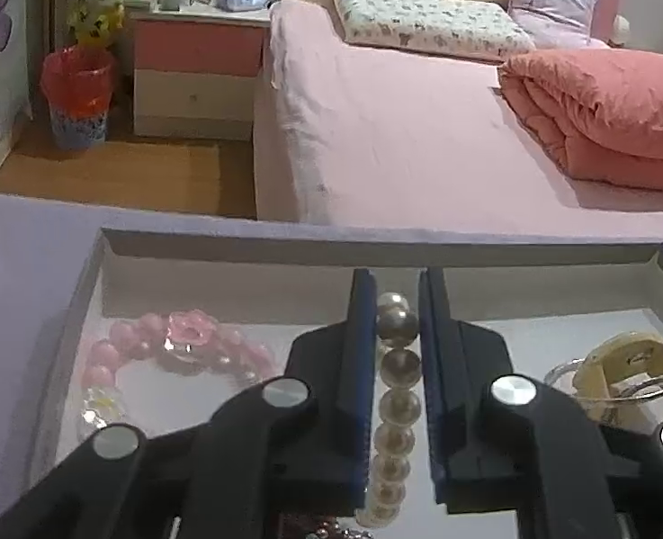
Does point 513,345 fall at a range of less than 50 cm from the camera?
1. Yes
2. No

1

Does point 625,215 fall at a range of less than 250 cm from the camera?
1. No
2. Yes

2

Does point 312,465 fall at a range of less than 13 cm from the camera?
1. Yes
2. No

1

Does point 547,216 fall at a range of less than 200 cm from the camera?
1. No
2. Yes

2

